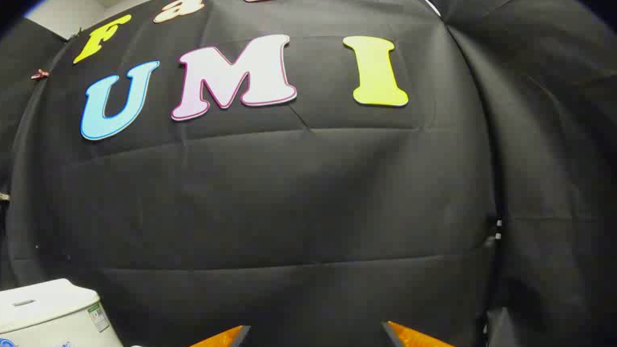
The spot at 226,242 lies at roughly 607 millimeters from the camera.
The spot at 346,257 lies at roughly 604 millimeters from the camera.
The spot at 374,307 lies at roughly 575 millimeters from the camera.
